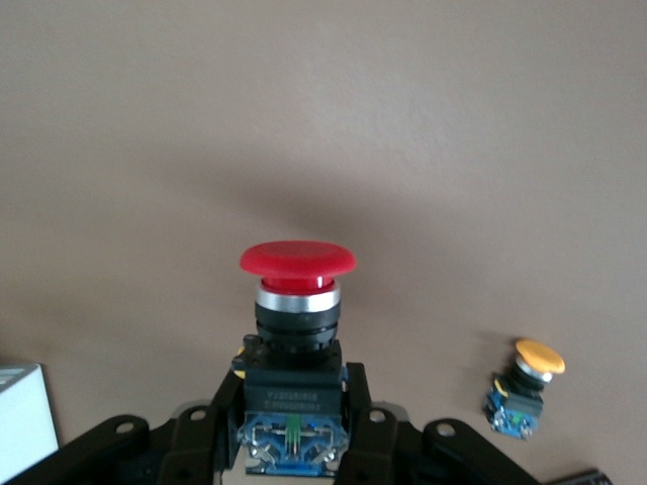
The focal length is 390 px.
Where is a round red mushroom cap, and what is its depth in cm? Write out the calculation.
Pixel: (296, 259)
Opposite edges: (241, 267), (354, 267)
Size in the image = 354 - 241 = 113 px
True size ≈ 3.9 cm
Depth = focal length · true size / size in the image = 390 · 3.9 / 113 = 13.5 cm
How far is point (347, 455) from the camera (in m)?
0.093
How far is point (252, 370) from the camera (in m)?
0.128
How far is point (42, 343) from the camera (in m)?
0.371
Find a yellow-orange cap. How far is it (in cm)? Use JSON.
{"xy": [541, 356], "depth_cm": 32.2}
